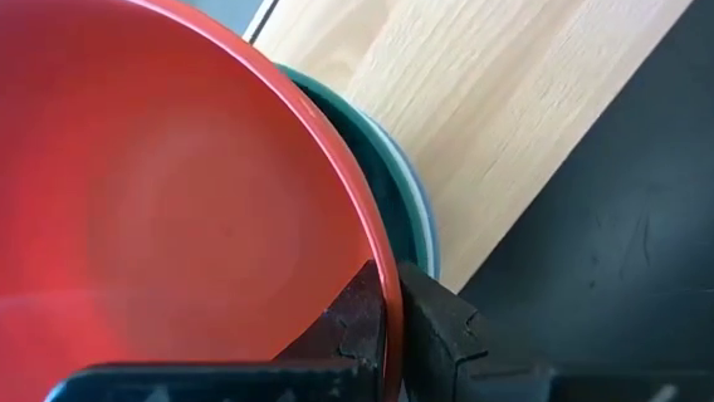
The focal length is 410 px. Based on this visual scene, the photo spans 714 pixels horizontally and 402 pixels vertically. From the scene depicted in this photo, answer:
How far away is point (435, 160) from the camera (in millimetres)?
230

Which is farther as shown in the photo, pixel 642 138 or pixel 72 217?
pixel 642 138

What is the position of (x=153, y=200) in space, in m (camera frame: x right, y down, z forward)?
(-0.066, 0.000, 0.130)

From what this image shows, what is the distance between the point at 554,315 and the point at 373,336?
8.75 inches

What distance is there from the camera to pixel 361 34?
0.242m

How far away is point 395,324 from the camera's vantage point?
0.270 ft

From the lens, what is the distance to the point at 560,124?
20.9cm

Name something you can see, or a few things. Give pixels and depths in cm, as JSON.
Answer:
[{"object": "red bowl", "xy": [135, 191], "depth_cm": 13.0}]

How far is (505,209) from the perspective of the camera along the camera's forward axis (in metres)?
0.219

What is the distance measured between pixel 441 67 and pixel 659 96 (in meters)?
0.123

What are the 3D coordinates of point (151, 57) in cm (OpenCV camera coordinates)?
(-5.4, -3.8, 10.6)

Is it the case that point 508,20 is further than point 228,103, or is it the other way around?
point 508,20

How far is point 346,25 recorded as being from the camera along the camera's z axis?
24.5cm

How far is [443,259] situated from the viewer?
9.01 inches

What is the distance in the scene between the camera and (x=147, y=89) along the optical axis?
4.45 inches

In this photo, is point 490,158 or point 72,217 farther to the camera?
point 490,158

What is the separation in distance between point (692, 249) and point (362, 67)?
8.37 inches
